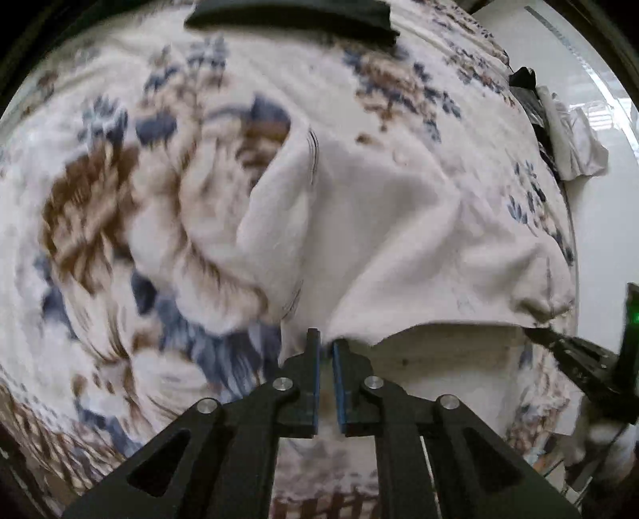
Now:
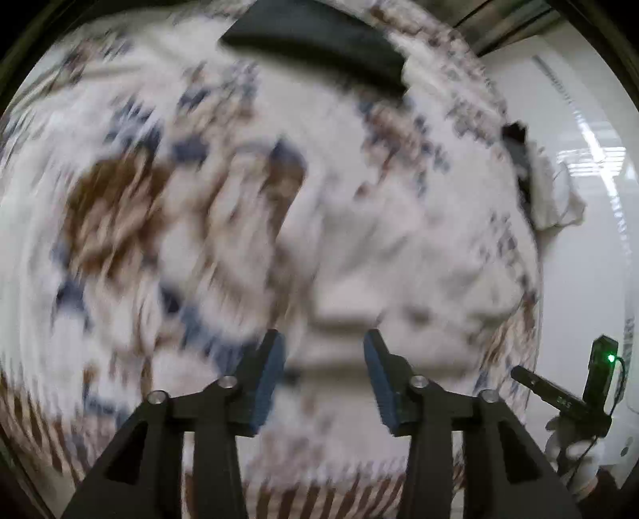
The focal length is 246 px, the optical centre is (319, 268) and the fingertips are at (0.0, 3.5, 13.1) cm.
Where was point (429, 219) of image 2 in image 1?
[449, 168]
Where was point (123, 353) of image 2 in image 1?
[104, 358]
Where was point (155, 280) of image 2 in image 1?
[128, 275]
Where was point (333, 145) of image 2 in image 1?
[320, 98]
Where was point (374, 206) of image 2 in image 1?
[379, 154]
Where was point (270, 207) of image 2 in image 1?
[251, 170]
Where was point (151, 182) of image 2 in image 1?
[118, 170]
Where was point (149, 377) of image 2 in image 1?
[132, 382]
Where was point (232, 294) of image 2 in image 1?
[211, 279]
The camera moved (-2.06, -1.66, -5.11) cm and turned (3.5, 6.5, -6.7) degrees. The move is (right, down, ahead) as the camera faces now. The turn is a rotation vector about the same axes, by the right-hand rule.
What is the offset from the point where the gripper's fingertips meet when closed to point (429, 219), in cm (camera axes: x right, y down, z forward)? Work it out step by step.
In image 1: (449, 168)
Lens distortion: too large to triangulate
Depth: about 31.3 cm
Right of the camera: about 15.4 cm
Down from the camera: about -6.8 cm
From the fingertips = (right, down, depth) - fingertips = (15.4, -6.8, 31.3) - (0.0, 3.5, 13.1) = (15.4, -10.3, 18.2) cm
Between the fingers? no
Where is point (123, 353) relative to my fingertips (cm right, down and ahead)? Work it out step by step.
In image 1: (104, 358)
Lens distortion: too large to triangulate
Depth: about 15.8 cm
Right of the camera: about -17.7 cm
Down from the camera: about 7.7 cm
From the fingertips = (right, down, depth) - fingertips = (-17.7, 7.7, 15.8) - (0.0, 3.5, 13.1) = (-17.7, 4.2, 2.7) cm
Between the fingers? no
